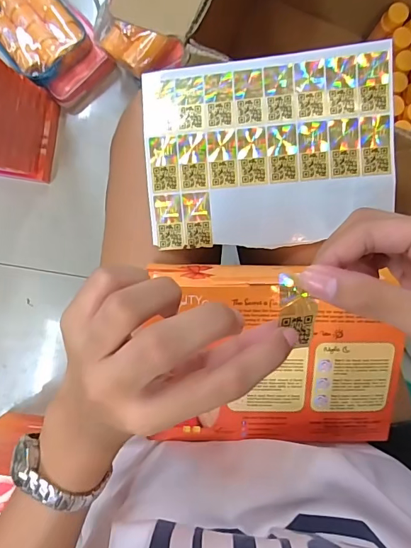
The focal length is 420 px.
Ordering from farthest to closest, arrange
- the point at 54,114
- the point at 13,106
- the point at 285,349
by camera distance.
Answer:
1. the point at 54,114
2. the point at 13,106
3. the point at 285,349

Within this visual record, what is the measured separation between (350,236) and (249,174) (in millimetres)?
118

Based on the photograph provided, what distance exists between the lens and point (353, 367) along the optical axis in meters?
0.28

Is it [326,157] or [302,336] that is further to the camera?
[326,157]

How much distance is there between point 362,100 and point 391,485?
0.26m

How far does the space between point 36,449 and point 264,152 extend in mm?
235

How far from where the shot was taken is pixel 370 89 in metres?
0.28

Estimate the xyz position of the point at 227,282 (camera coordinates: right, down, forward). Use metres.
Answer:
(0.014, 0.005, 0.273)

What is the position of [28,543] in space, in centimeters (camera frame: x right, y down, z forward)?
(-10.0, 15.3, 23.7)

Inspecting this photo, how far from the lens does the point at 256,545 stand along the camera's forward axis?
0.20 metres

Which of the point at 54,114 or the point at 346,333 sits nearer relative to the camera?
the point at 346,333

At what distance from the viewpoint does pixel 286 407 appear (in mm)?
288

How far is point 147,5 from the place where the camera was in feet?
1.27

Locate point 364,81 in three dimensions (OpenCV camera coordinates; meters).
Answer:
(0.108, -0.130, 0.282)

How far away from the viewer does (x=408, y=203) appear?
0.41m

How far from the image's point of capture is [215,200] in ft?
0.97

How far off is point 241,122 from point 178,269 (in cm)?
11.2

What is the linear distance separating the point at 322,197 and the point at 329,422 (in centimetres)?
15.8

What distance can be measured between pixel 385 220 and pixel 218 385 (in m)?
0.11

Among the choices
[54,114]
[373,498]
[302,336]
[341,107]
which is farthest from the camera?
[54,114]

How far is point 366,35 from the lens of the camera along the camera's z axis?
0.70 m

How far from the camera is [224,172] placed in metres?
0.29

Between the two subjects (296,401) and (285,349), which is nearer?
(285,349)
